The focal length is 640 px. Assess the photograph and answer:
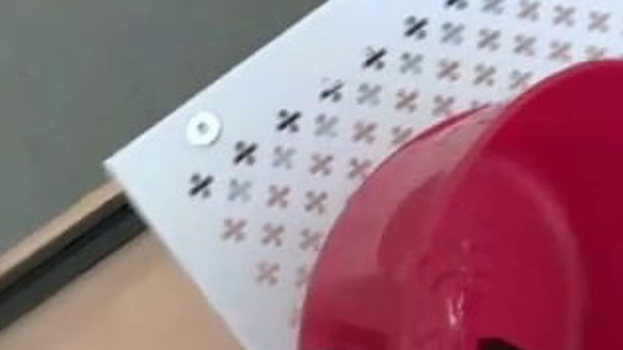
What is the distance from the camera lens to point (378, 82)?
0.202 meters

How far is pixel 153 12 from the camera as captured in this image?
125.7 centimetres

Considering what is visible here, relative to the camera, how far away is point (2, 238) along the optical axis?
3.887 feet

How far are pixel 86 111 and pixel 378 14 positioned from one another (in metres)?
1.112

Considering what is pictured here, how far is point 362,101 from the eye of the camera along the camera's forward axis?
20.1cm

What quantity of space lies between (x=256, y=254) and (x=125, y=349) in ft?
0.577

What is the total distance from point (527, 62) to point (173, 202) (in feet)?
0.379

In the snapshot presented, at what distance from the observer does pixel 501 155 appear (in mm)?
148

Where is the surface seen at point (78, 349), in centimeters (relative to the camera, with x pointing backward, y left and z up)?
(-33.4, 12.3, -9.2)

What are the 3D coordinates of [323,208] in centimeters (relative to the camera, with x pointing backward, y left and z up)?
(-19.7, -0.4, -1.1)

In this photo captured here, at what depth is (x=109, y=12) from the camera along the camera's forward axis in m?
1.256

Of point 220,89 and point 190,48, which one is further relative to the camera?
point 190,48

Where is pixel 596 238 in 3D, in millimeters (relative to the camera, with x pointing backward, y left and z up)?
(-154, -70, -16)

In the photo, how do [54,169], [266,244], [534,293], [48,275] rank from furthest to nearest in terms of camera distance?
[54,169]
[48,275]
[266,244]
[534,293]

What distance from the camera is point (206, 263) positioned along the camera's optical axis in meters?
0.194

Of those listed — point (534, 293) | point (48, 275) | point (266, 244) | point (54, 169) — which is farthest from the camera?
point (54, 169)

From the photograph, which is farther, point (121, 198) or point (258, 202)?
point (121, 198)

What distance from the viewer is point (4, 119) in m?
1.222

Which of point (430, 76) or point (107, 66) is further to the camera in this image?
point (107, 66)

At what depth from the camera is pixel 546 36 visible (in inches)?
7.75

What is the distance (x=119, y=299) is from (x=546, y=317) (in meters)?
0.247

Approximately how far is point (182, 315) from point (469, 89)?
0.684 feet
